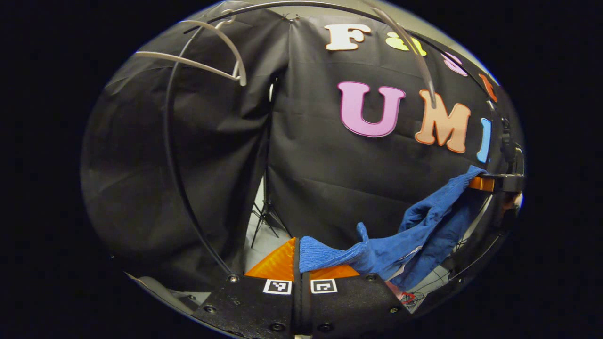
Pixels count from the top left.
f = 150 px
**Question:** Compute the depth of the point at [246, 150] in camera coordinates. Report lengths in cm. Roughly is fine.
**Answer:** Around 60 cm.

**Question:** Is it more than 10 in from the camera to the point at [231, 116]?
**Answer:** yes

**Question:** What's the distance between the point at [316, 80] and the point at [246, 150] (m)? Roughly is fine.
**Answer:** I get 0.51 m.

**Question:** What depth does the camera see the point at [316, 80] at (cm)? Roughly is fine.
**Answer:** I'd estimate 60 cm.

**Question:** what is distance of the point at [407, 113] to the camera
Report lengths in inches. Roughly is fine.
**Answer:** 19 in or so.

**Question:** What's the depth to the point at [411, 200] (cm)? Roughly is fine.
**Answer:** The depth is 61 cm.

